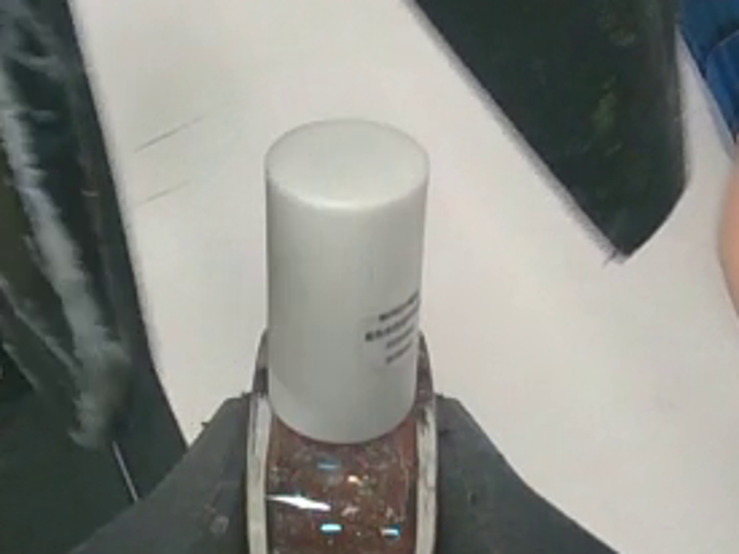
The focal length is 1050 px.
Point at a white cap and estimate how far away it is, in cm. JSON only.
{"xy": [348, 181], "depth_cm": 9.7}
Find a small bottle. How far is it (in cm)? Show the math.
Location: (342, 402)
Edges: (253, 403), (433, 403)
Apparent size = 433 - 253 = 180 px
True size ≈ 2.0 cm
Depth = focal length · true size / apparent size = 1050 · 2.0 / 180 = 11.7 cm
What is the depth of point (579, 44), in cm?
12.5
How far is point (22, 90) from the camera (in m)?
0.086
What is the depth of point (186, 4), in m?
0.722
